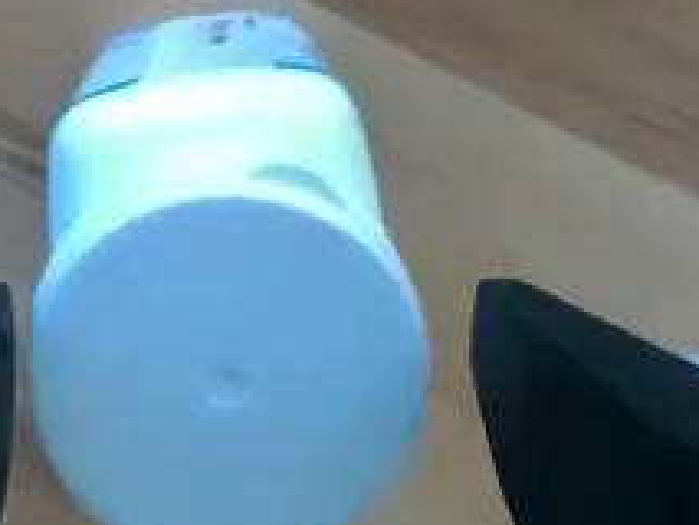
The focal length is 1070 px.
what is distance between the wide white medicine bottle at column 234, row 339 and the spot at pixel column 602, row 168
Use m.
0.111 m.

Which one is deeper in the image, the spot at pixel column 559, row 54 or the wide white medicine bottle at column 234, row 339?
The spot at pixel column 559, row 54.

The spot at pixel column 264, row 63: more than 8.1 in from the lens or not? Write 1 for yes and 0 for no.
0

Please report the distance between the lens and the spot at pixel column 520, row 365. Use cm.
10.1 cm.

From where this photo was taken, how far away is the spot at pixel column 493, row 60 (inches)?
7.2 in.

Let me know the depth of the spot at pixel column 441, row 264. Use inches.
7.7 in.

